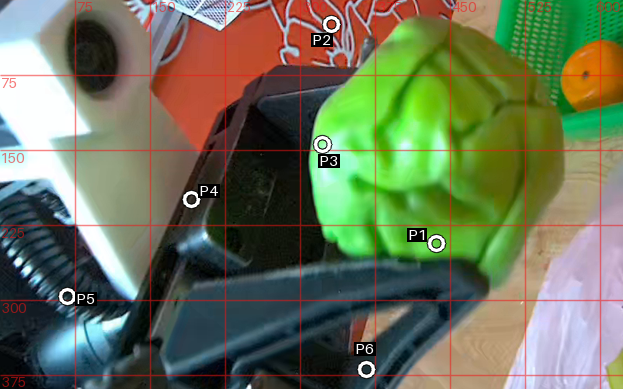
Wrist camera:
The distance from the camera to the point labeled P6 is 161 millimeters.
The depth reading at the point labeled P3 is 126 millimeters.
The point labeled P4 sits 187 millimeters from the camera.
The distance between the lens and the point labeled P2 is 853 millimeters.
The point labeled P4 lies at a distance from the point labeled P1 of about 93 millimeters.
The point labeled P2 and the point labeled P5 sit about 739 millimeters from each other.
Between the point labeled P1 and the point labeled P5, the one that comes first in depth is the point labeled P1.
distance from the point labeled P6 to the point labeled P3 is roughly 68 millimeters
